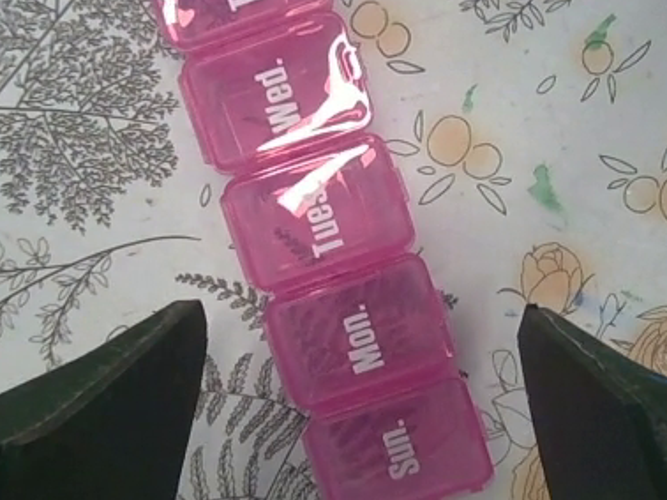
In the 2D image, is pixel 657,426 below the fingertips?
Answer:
yes
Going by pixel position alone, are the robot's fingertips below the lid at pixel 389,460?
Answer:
no
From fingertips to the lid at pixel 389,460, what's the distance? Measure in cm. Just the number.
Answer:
3.4
